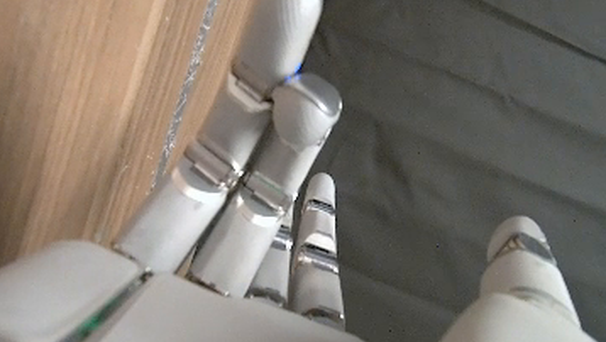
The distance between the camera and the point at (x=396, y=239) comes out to fifty-three centimetres.
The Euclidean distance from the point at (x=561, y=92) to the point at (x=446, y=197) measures nineteen centimetres.
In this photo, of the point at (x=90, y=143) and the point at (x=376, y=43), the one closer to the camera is the point at (x=90, y=143).
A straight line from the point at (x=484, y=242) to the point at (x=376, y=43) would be twenty-nine centimetres long.
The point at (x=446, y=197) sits fifty-two centimetres from the camera.
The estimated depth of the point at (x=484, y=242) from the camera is fifty-two centimetres.
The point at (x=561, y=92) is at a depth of fifty-one centimetres.
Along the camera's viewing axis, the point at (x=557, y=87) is fifty-one centimetres out.
